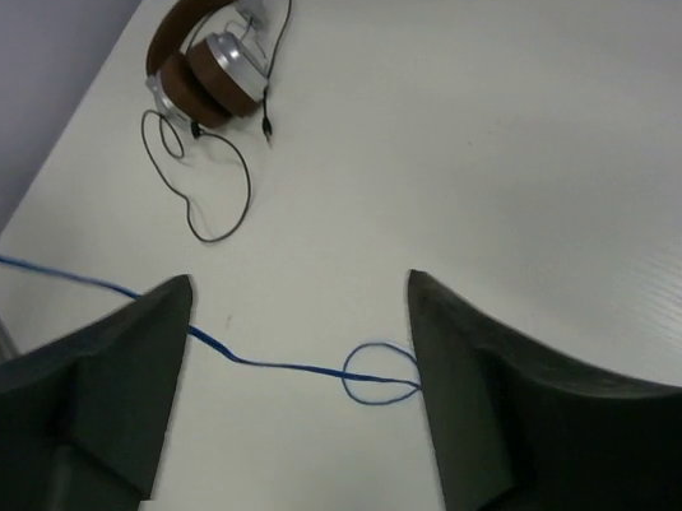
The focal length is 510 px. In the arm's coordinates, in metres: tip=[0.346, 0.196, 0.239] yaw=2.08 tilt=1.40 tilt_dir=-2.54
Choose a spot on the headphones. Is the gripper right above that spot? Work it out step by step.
Headphones: at (210, 84)
Spot straight below the gripper: (476, 389)
Gap right in the image ≈ -0.171 m
Gap up in the image ≈ 0.265 m
Image right, in the arm's axes = (cos(yaw), sin(yaw)) = (cos(2.08), sin(2.08)) = (-0.487, 0.873)
Image up, in the arm's axes = (-sin(yaw), cos(yaw)) = (-0.873, -0.487)
Move = gap right × image right + gap up × image up = -0.171 × (-0.487, 0.873) + 0.265 × (-0.873, -0.487) = (-0.148, -0.278) m
Goal = tip + move = (0.346, 0.196) + (-0.148, -0.278) = (0.198, -0.082) m
Distance to move = √((-0.148)² + (-0.278)²) = 0.315 m
Lined up (within 0.02 m)? 0.315 ≥ 0.02, so no
